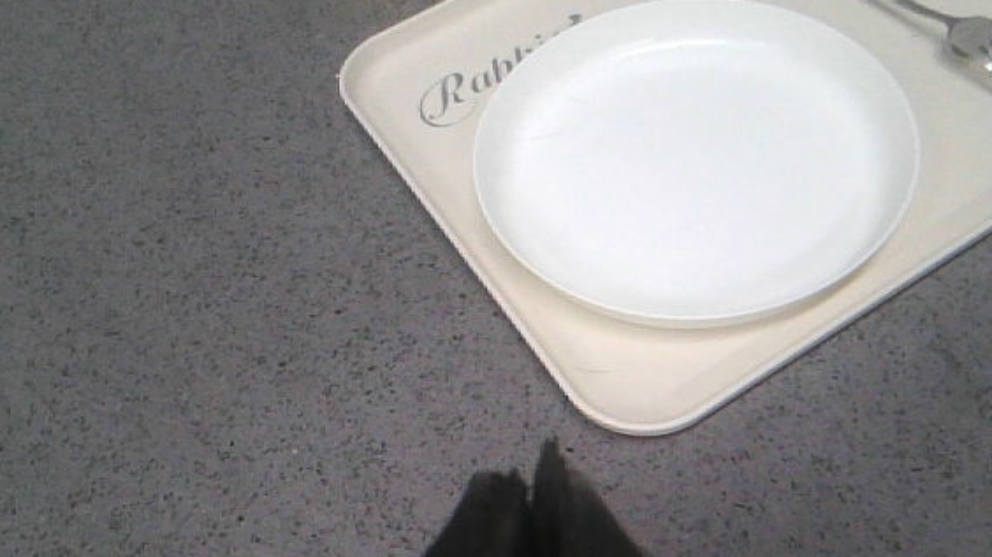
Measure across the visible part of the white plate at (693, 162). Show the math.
True size ≈ 18.3 cm
Edge pixels: (474, 162), (919, 162)
Size in pixels = 919 − 474 = 445 px
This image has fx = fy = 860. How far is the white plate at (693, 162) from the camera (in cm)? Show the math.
Depth = focal length × true size ÷ size in pixels = 860 × 18.3 ÷ 445 = 35.4 cm
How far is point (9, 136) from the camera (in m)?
0.457
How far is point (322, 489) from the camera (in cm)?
32.2
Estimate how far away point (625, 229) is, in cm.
36.5
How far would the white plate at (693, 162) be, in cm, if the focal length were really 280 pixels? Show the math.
Depth = focal length × true size ÷ size in pixels = 280 × 18.3 ÷ 445 = 11.5 cm
